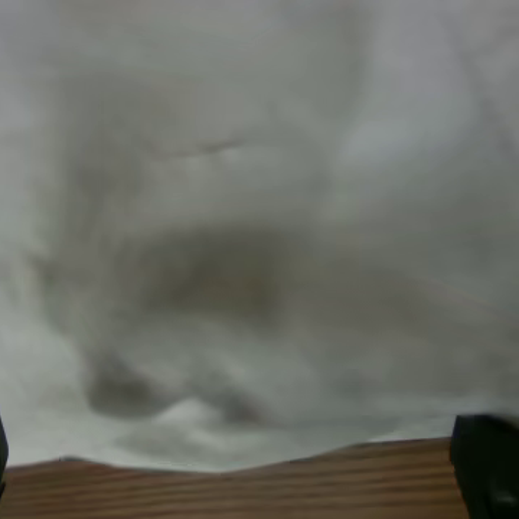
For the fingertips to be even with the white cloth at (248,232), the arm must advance 0.9cm.
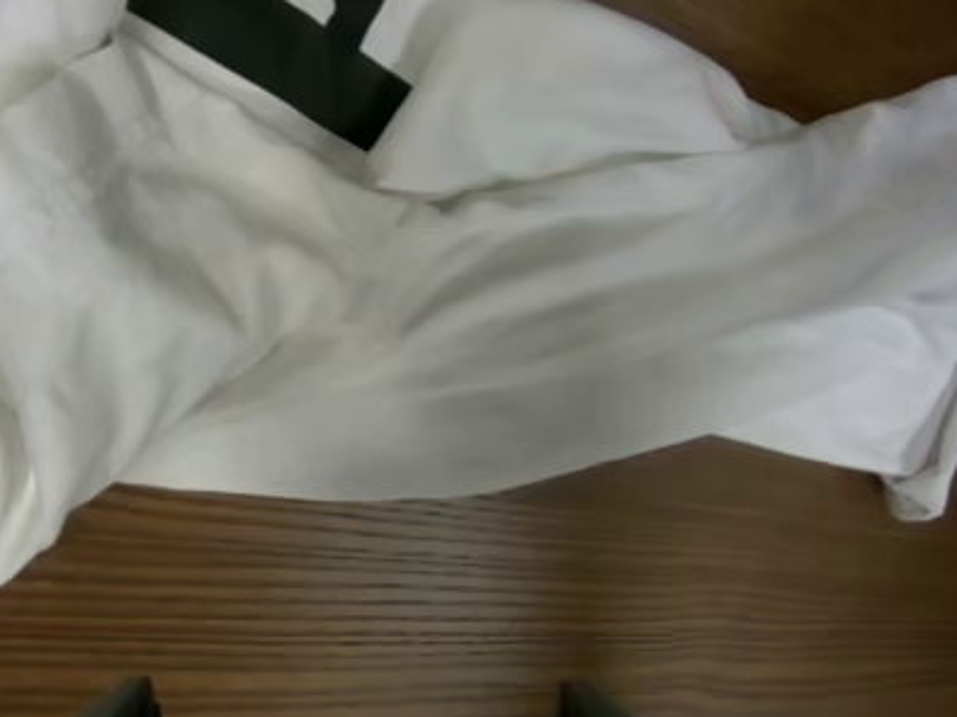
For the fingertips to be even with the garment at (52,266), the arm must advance 8.9cm.
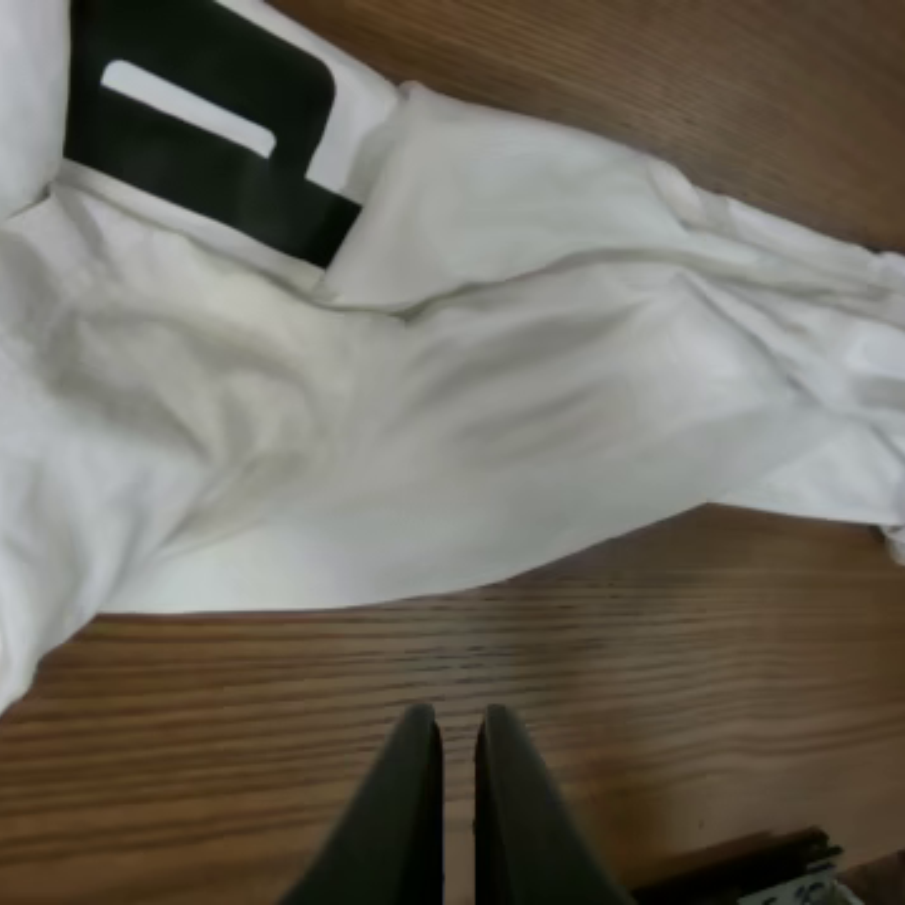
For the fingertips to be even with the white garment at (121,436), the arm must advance 10.0cm.
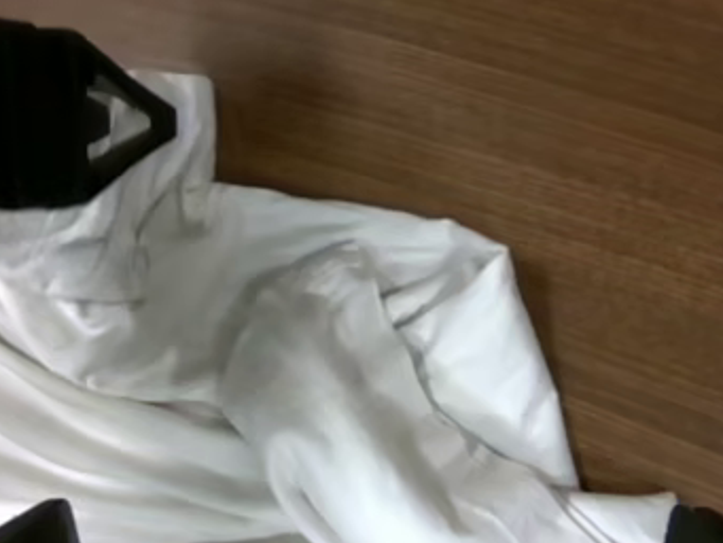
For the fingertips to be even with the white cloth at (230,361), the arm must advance 21.1cm.
